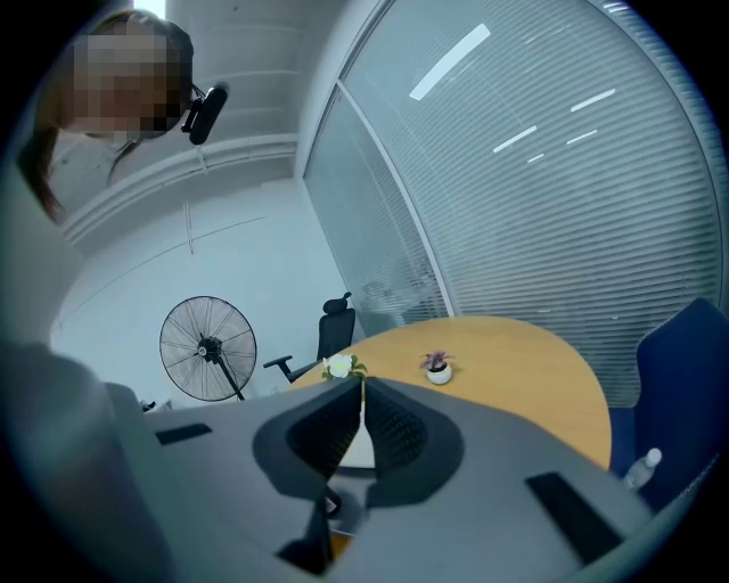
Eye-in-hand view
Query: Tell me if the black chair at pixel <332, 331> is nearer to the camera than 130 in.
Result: yes
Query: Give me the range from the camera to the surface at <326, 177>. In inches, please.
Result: 50.0 in
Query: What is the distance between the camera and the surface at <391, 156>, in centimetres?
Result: 72.3 cm
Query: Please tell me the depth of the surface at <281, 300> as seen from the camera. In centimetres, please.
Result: 158.8 cm
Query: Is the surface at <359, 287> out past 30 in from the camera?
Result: yes
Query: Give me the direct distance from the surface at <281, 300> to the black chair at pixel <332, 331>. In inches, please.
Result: 24.4 in
